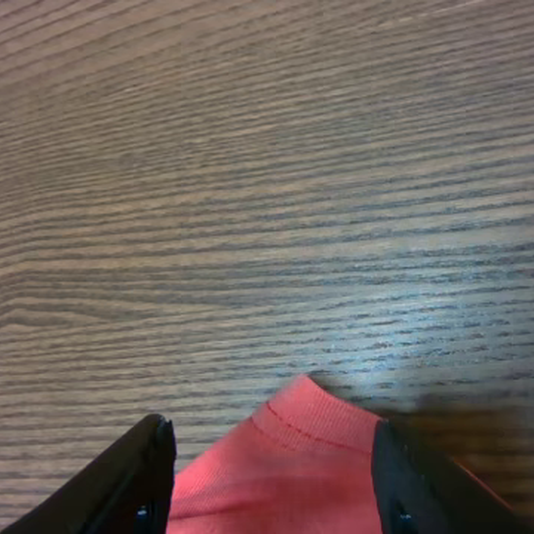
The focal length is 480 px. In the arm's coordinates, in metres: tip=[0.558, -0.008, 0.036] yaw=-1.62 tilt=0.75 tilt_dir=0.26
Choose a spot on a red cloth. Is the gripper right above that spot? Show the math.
Red cloth: pixel (278, 481)
Spot straight below the gripper: (309, 432)
Error right in the picture ~ -0.009 m
Error up in the picture ~ -0.012 m
Picture right, in the arm's axes = (cos(yaw), sin(yaw)) = (cos(-1.62), sin(-1.62)) = (-0.049, -0.999)
Picture up, in the arm's axes = (-sin(yaw), cos(yaw)) = (0.999, -0.049)
Move = error right * picture right + error up * picture up = -0.009 * (-0.049, -0.999) + (-0.012) * (0.999, -0.049) = (-0.012, 0.010) m
Target = tip + move = (0.558, -0.008) + (-0.012, 0.010) = (0.546, 0.002) m
Distance to move = sqrt((-0.012)**2 + 0.010**2) = 0.016 m
Lined up (within 0.02 m)? 0.016 < 0.02, so yes
